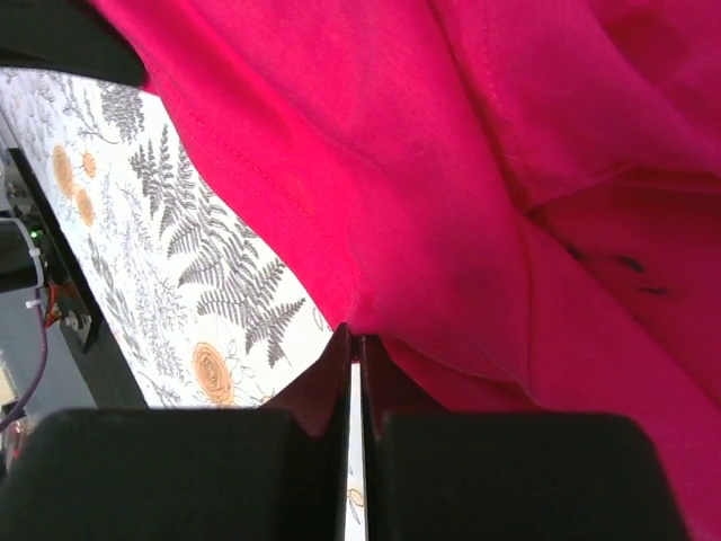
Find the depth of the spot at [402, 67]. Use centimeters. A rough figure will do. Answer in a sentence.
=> The estimated depth of the spot at [402, 67] from the camera is 10 centimeters.
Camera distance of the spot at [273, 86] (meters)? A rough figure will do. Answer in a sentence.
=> The spot at [273, 86] has a depth from the camera of 0.13 meters.
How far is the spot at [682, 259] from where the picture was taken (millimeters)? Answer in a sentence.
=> The camera is separated from the spot at [682, 259] by 95 millimeters.
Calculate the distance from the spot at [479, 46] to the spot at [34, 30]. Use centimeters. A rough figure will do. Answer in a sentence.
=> The Euclidean distance from the spot at [479, 46] to the spot at [34, 30] measures 13 centimeters.
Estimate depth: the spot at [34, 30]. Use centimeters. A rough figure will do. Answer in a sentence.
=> Seen from the camera, the spot at [34, 30] lies at a depth of 13 centimeters.
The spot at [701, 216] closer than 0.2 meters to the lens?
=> yes
